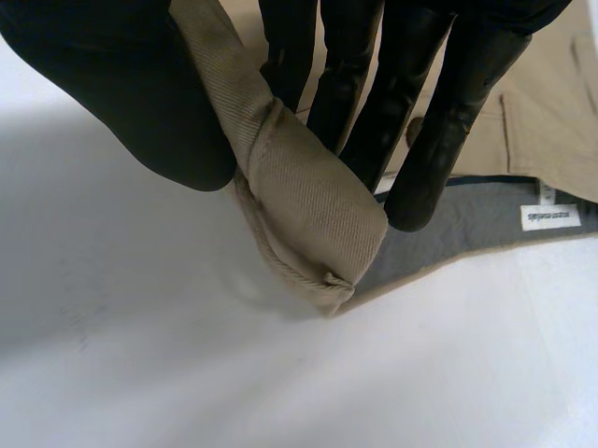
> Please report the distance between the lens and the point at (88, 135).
Approximately 26.7 centimeters.
